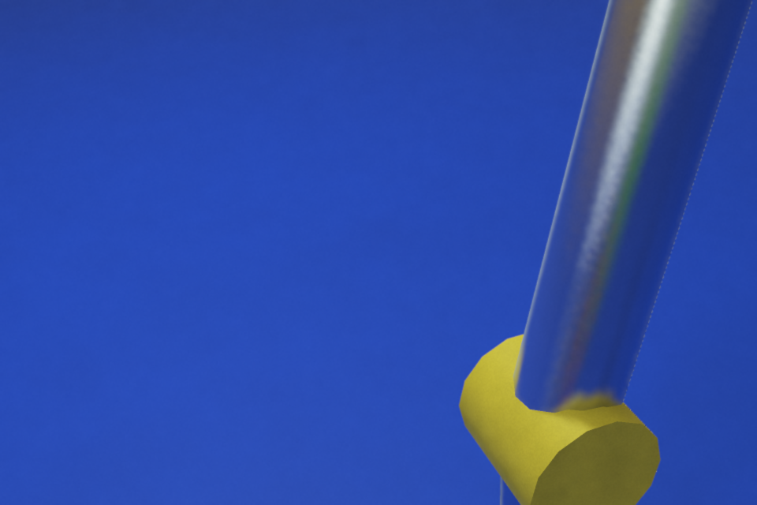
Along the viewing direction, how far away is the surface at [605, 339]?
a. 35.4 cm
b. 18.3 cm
a
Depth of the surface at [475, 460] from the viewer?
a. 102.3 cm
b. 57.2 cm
b
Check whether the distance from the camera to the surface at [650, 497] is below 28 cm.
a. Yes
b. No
b
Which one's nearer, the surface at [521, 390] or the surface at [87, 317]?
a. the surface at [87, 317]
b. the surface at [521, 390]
b
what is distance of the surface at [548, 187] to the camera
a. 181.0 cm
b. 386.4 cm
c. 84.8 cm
c
